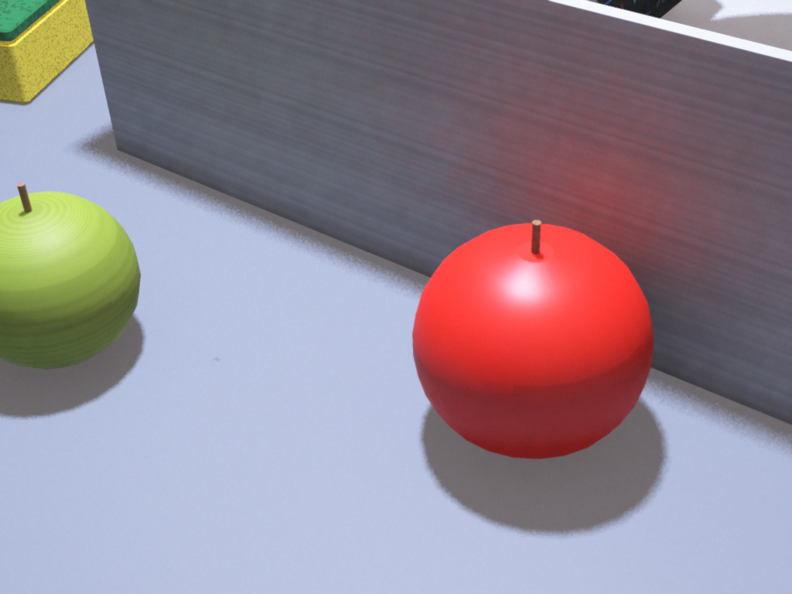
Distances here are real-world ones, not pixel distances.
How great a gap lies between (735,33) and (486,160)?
9.77 inches

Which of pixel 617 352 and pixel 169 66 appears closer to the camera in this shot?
pixel 617 352

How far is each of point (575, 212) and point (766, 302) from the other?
0.066 m

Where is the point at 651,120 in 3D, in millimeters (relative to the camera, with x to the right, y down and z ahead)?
(74, -51, 337)

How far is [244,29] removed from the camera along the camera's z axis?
1.383ft

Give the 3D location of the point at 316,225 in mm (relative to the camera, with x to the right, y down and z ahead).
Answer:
(-31, -28, 457)

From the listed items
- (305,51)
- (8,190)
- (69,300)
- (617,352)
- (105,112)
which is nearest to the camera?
(617,352)

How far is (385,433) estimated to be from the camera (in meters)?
0.369

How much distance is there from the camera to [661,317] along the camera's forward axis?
37.4 cm

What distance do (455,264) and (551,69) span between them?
0.067 meters

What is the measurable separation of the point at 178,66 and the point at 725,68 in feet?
0.746

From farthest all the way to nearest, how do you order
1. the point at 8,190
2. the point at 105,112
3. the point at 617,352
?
the point at 105,112, the point at 8,190, the point at 617,352

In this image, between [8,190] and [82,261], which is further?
[8,190]

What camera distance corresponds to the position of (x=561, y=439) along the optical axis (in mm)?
329

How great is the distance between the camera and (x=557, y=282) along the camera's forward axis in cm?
32.2

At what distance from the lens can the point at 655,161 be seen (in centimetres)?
34.4

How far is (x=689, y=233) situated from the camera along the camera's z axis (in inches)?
13.78

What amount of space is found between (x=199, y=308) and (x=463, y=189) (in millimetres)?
106

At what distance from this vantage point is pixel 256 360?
0.400 meters

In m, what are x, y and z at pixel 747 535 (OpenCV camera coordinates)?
(0.100, 0.068, 0.332)

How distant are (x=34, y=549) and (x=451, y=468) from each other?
0.125 metres

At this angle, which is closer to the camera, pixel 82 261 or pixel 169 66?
pixel 82 261

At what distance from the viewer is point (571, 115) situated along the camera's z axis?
13.91 inches
